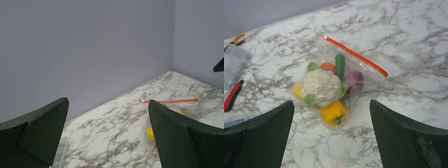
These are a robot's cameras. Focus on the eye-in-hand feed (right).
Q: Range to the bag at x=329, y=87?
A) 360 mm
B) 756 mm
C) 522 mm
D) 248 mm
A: A)
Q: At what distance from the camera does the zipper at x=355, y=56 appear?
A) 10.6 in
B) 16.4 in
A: B)
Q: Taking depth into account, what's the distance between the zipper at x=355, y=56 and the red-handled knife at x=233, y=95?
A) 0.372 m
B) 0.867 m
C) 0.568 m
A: C)
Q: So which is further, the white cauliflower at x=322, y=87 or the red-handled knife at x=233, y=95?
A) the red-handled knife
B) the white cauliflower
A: A)
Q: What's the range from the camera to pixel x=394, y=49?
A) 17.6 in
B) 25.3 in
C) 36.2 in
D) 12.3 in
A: A)
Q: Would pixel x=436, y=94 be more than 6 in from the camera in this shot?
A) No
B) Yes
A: B)
